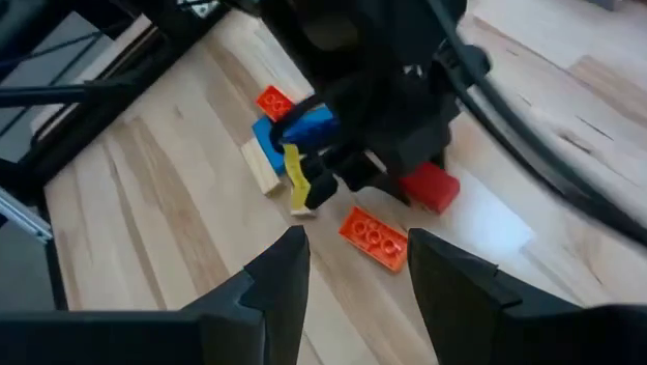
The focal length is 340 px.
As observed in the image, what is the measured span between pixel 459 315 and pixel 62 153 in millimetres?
684

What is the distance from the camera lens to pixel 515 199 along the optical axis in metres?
0.295

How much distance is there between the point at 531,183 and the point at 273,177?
26.0cm

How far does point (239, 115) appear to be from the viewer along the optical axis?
462mm

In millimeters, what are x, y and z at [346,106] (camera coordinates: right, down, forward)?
(16, -53, 235)

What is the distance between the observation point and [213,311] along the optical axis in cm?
5.8

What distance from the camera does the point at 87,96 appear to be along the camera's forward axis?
1.700ft

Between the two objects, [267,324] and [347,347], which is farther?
[347,347]

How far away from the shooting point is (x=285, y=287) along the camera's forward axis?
74mm

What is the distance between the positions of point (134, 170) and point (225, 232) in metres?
0.209

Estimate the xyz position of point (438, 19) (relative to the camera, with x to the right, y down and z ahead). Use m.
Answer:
(0.056, -0.079, 0.161)

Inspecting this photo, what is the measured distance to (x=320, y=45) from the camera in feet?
0.649

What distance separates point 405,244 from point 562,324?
0.845 ft

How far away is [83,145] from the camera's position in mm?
573

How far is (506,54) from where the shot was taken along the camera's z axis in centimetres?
34.2

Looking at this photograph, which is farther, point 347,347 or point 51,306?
point 51,306

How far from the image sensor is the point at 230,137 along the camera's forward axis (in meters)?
0.455

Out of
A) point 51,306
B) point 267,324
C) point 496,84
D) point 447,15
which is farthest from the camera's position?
point 51,306

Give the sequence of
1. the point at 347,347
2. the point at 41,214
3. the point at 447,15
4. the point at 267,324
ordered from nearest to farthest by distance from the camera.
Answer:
the point at 267,324 < the point at 447,15 < the point at 347,347 < the point at 41,214

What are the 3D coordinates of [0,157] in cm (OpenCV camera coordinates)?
(-52.2, -4.1, 54.9)

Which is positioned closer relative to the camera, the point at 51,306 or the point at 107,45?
the point at 51,306

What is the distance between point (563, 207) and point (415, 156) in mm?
159

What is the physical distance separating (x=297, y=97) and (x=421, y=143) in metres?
0.250
